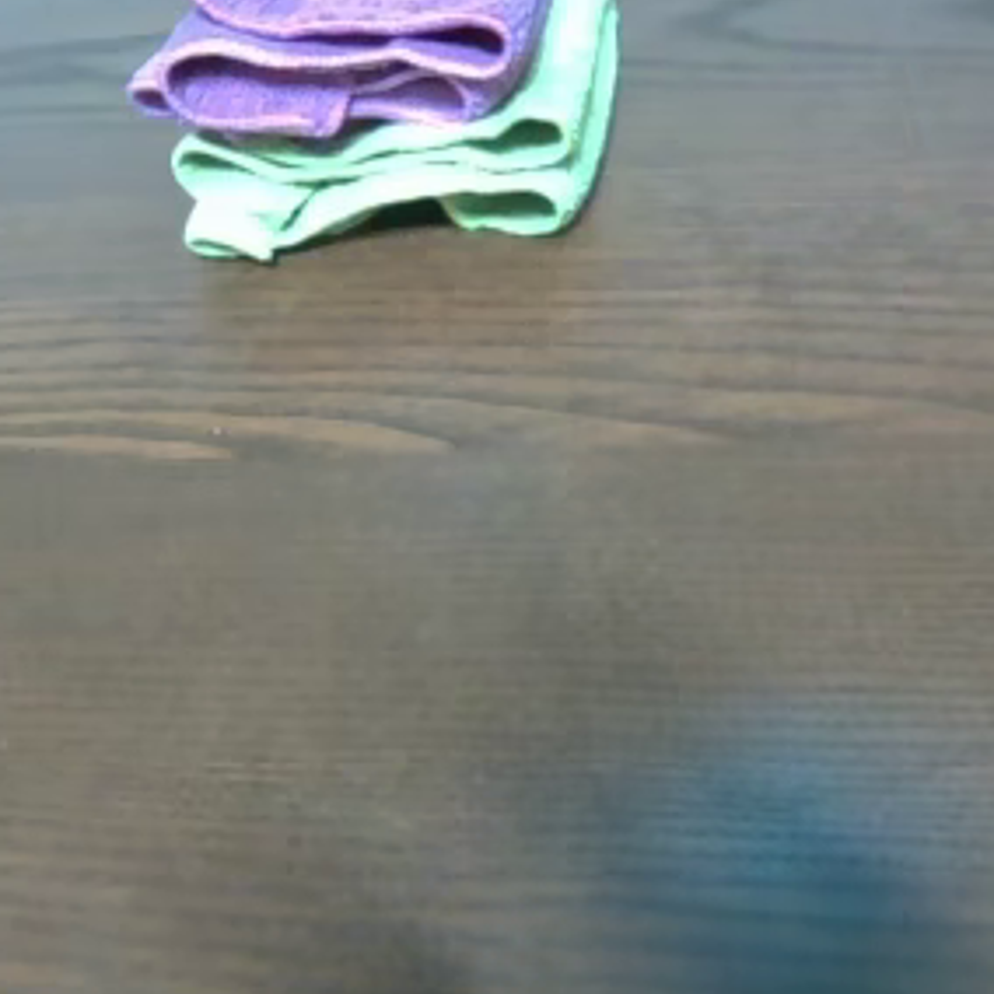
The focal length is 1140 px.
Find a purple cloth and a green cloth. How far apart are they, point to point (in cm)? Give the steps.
Purple cloth: pixel (302, 54), depth: about 34.5 cm
Green cloth: pixel (288, 190), depth: about 36.9 cm
Offset across the image: about 3.4 cm
Depth offset = 36.9 - 34.5 = 2.4 cm
Distance = sqrt(offset across the image^2 + depth offset^2) = sqrt(3.4^2 + 2.4^2) = 4.2 cm
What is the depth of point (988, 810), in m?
0.229
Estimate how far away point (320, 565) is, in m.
0.289
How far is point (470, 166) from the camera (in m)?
0.361
